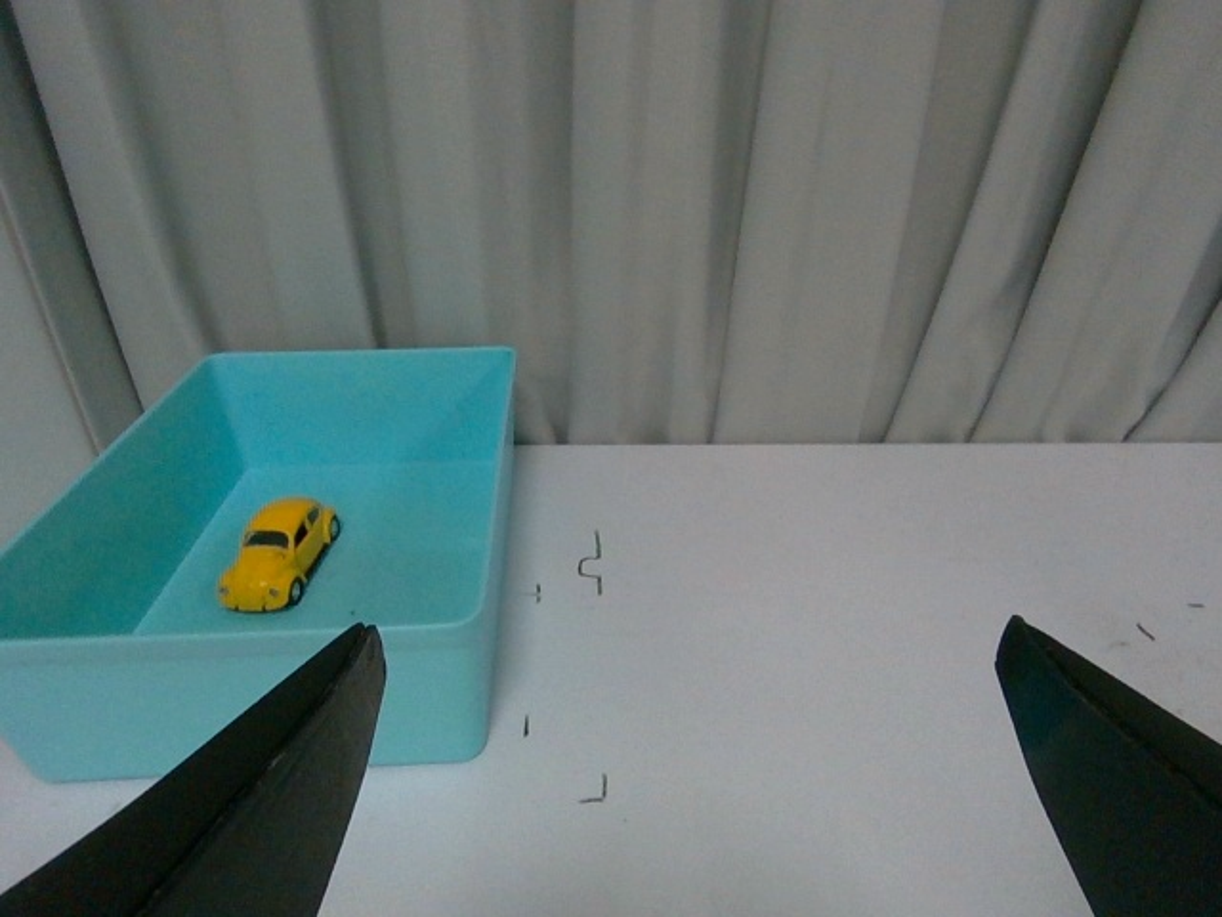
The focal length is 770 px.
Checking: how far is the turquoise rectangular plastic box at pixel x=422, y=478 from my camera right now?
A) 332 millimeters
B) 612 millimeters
B
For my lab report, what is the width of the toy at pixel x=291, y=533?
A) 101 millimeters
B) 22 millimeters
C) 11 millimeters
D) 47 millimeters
D
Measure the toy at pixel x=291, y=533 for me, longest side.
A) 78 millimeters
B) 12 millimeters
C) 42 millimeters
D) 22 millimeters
A
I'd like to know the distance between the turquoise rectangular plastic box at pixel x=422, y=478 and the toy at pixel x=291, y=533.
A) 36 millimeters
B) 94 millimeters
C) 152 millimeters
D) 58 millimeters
C
